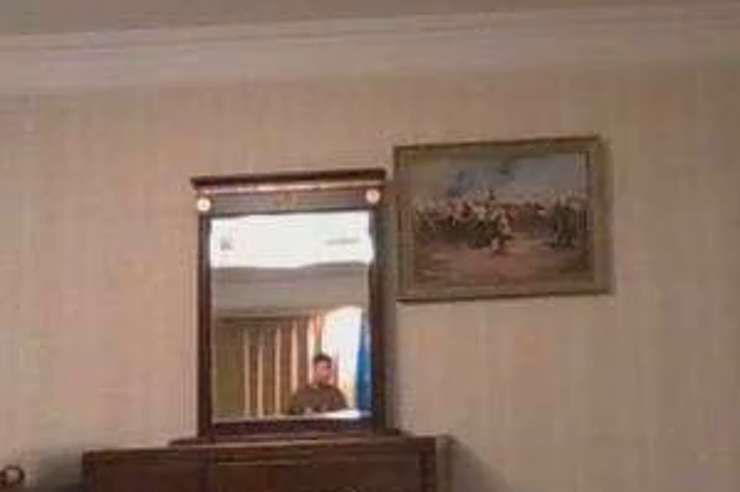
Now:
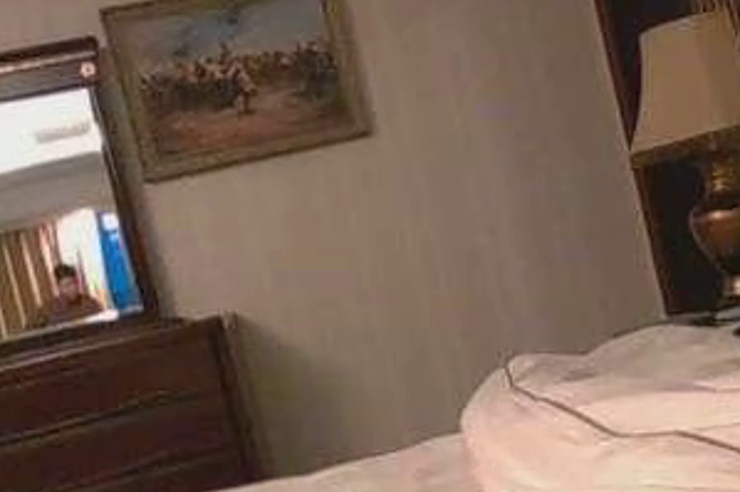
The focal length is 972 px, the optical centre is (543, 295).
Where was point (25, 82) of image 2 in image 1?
[320, 200]
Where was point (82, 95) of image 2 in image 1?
[363, 216]
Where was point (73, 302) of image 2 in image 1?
[323, 393]
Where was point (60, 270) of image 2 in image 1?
[319, 361]
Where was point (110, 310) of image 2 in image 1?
[352, 409]
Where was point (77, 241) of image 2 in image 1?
[340, 336]
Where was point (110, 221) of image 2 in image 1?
[367, 326]
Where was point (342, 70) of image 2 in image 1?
[593, 229]
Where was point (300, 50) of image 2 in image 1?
[558, 205]
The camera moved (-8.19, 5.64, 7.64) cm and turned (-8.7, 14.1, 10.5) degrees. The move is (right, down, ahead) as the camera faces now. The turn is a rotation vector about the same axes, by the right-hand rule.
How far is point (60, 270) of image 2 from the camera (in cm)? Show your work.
Same point in image 1: (319, 361)
Lens distortion: small
Without the rotation = (319, 361) rotated by (8.7, -14.1, -10.5) degrees = (52, 279)
Parallax in y = 279 - 270 = 9 px, too small to triangulate
Estimated depth ~ 315.0 cm
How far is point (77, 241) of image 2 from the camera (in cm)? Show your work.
Same point in image 1: (340, 336)
Lens distortion: small
Without the rotation = (340, 336) rotated by (8.7, -14.1, -10.5) degrees = (69, 248)
Parallax in x = 69 - 77 = -8 px, too small to triangulate
Estimated depth ~ 316.0 cm
